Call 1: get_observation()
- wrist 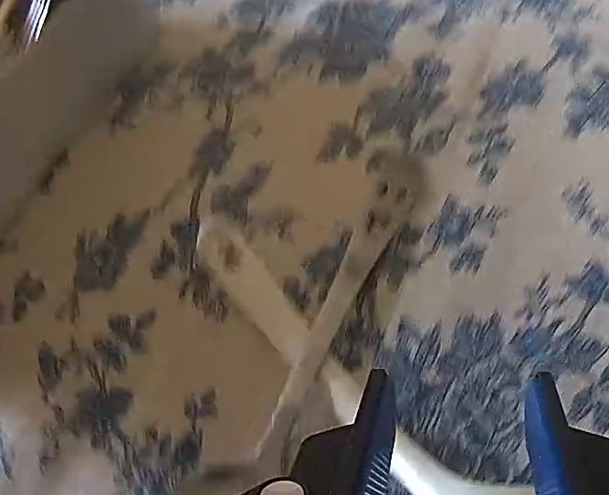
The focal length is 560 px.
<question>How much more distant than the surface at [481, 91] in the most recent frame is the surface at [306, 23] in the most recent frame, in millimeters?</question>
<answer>37</answer>
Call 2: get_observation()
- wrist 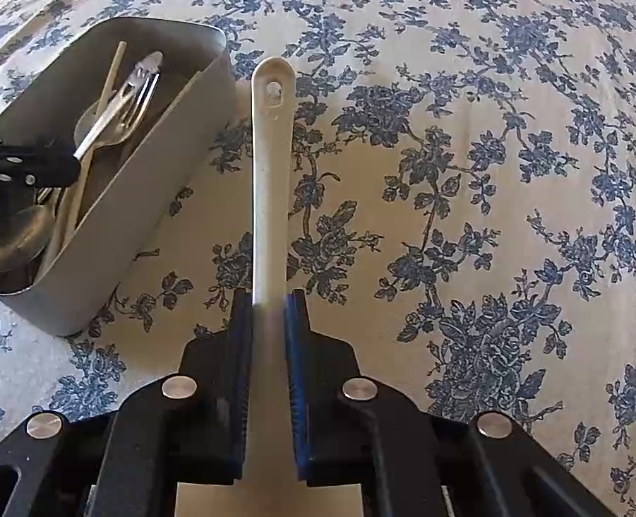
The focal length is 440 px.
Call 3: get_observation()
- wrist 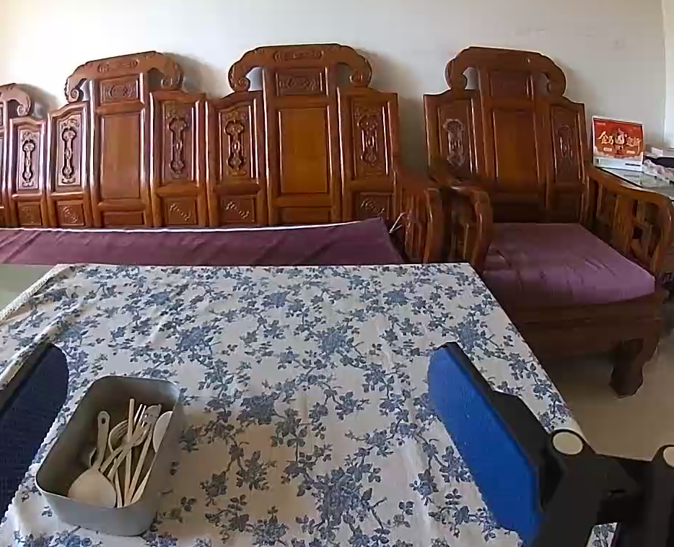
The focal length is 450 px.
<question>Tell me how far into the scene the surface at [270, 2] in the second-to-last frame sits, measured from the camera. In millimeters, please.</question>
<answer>348</answer>
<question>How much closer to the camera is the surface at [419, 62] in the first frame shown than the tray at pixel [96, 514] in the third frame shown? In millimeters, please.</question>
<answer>114</answer>
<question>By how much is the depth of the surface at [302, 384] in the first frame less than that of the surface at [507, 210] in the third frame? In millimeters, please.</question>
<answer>1436</answer>
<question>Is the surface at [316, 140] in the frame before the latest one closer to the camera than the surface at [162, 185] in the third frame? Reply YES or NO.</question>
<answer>YES</answer>
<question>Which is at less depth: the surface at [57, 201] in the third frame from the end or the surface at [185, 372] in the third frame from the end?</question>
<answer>surface at [185, 372] in the third frame from the end</answer>
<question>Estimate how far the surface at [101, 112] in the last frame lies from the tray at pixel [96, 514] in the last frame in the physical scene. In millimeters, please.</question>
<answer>1603</answer>
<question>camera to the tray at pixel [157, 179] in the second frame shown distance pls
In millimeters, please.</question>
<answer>221</answer>
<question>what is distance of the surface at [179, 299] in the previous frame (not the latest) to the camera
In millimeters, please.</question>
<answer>217</answer>
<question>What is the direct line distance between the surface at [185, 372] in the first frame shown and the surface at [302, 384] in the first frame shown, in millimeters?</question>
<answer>39</answer>
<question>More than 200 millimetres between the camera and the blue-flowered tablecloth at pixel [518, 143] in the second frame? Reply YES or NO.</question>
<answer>YES</answer>
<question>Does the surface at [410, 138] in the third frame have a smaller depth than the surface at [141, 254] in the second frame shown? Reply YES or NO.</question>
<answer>NO</answer>
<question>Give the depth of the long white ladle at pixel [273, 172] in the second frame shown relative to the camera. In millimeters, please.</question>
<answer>145</answer>
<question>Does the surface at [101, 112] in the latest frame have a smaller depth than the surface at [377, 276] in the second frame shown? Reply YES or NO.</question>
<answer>NO</answer>
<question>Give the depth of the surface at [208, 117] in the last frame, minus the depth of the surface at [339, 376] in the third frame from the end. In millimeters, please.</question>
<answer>1351</answer>
